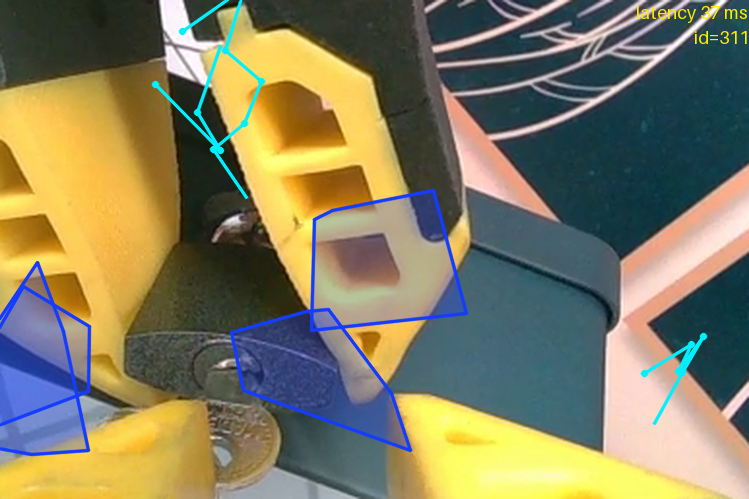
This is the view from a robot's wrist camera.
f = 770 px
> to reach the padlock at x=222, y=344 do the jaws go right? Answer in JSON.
{"answer": false}
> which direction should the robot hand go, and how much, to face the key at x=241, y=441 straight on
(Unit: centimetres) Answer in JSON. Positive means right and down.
{"right_cm": -1, "down_cm": 2}
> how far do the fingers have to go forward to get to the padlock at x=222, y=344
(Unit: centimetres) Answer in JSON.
{"answer_cm": 2}
